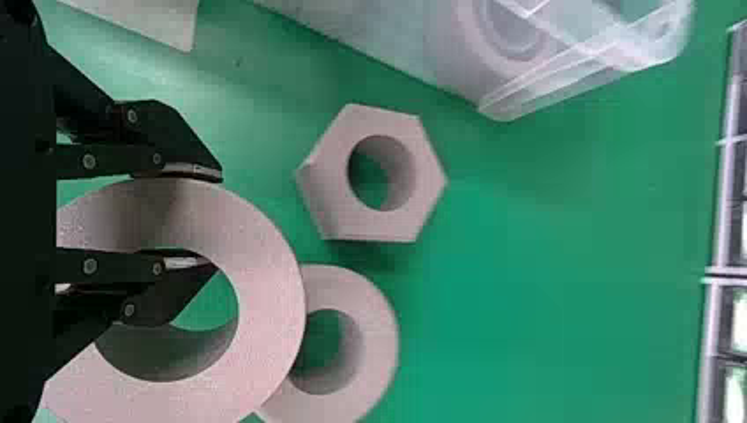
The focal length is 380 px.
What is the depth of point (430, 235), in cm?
31.3
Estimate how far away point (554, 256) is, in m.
0.36
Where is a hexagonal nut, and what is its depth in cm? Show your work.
Position in the image: (372, 131)
Edge pixels: (369, 240), (374, 108)
Apparent size = √((374 - 369)² + (240 - 108)²) = 132 px
True size ≈ 8.6 cm
Distance from the camera = focal length × true size / apparent size = 380 × 8.6 / 132 = 24.8 cm
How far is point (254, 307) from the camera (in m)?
0.14
